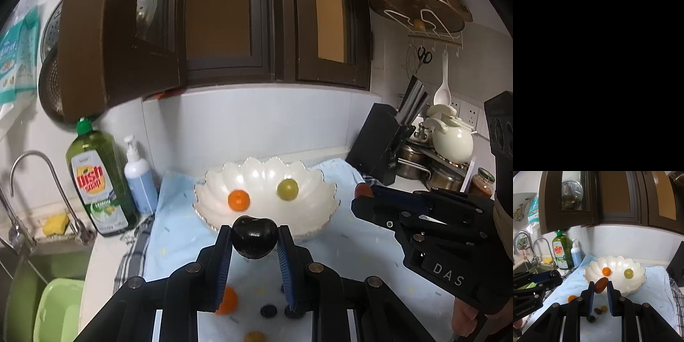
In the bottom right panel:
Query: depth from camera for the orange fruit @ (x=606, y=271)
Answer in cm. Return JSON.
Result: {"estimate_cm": 40.0}
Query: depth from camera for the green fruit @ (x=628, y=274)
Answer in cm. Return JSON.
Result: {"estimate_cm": 36.1}
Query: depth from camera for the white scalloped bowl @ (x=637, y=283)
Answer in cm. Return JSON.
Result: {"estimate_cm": 29.6}
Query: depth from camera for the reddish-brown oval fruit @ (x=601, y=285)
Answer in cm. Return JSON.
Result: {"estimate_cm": 11.3}
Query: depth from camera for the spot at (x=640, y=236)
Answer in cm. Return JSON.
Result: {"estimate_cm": 40.2}
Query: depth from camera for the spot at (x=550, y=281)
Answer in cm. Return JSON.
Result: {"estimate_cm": 11.9}
